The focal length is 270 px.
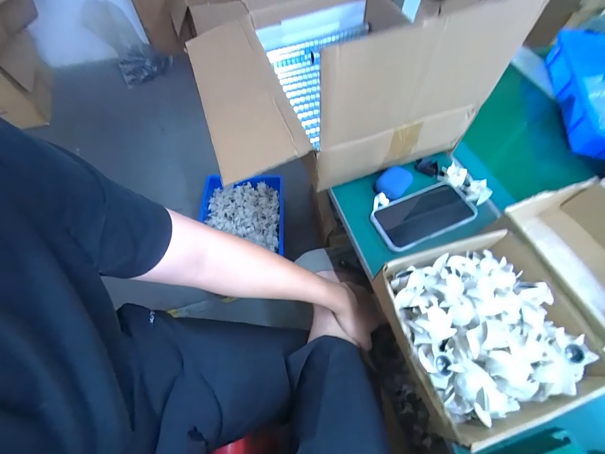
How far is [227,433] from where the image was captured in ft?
1.434

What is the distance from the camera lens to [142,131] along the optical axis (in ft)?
5.573

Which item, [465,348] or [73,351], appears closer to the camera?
[73,351]

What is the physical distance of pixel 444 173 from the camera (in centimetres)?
49.6

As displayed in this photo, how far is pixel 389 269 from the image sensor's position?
0.344 metres

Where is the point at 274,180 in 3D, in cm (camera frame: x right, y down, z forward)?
(-12.8, -21.0, 121.4)

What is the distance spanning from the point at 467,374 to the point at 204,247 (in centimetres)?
34.3

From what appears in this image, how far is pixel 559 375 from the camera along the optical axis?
30.4cm

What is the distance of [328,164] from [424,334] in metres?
0.261

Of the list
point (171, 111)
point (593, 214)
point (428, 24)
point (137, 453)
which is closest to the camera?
point (428, 24)

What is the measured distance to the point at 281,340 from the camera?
50.8 cm

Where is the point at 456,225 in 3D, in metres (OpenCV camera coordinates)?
(0.253, -0.002, 0.443)

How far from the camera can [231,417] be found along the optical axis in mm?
427

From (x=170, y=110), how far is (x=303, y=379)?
171.6cm

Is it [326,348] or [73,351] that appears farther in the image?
[326,348]

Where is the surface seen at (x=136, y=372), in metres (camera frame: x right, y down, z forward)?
(-0.248, 0.218, 0.402)

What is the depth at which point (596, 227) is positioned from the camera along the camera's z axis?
46.5 cm

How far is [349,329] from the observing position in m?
0.472

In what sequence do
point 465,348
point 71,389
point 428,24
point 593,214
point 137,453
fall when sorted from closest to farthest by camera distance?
point 71,389 → point 428,24 → point 465,348 → point 137,453 → point 593,214

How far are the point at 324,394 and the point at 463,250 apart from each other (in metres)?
0.287

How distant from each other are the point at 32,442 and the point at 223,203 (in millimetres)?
1012

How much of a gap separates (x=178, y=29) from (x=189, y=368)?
79.30 inches

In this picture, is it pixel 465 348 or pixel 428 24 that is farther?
pixel 465 348
